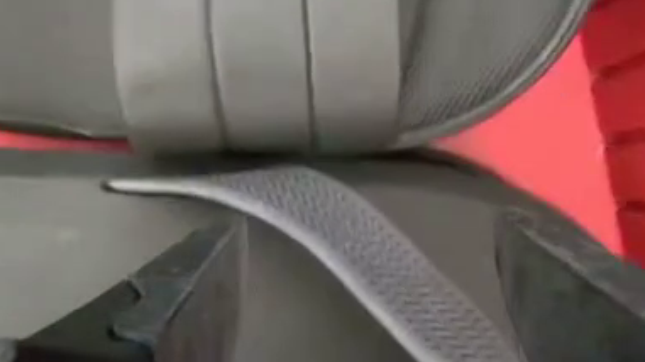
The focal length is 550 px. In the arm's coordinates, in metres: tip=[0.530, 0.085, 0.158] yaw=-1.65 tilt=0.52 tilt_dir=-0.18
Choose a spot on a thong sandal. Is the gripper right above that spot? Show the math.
Thong sandal: pixel (351, 252)
Going straight down, the gripper lands at: (353, 226)
Gap right in the image: about -0.002 m
Gap up in the image: about -0.006 m
Image right, in the arm's axes = (cos(yaw), sin(yaw)) = (cos(-1.65), sin(-1.65)) = (-0.079, -0.997)
Image up, in the arm's axes = (-sin(yaw), cos(yaw)) = (0.997, -0.079)
Move = gap right * image right + gap up * image up = -0.002 * (-0.079, -0.997) + (-0.006) * (0.997, -0.079) = (-0.006, 0.002) m
New position = tip + move = (0.530, 0.085) + (-0.006, 0.002) = (0.524, 0.087) m
Length of the move = sqrt((-0.006)^2 + 0.002^2) = 0.006 m
Lined up (within 0.02 m)? 0.006 < 0.02, so yes
